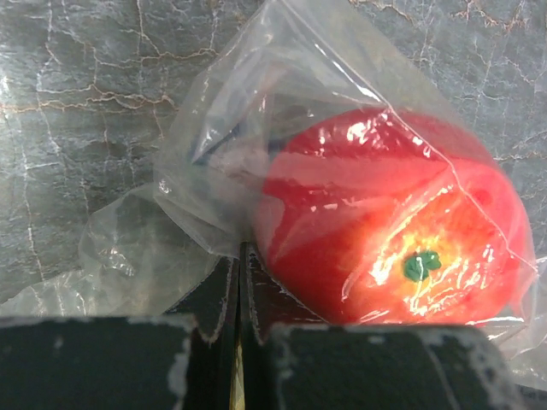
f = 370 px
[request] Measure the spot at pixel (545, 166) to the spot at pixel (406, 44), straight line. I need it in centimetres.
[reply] 14.2 centimetres
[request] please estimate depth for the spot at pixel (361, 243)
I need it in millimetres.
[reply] 91 millimetres
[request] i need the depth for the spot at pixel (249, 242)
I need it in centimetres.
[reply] 13.7 centimetres
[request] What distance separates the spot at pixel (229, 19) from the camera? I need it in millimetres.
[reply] 124 millimetres
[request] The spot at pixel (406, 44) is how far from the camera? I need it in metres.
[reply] 0.161 metres
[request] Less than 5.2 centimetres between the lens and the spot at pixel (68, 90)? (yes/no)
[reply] no
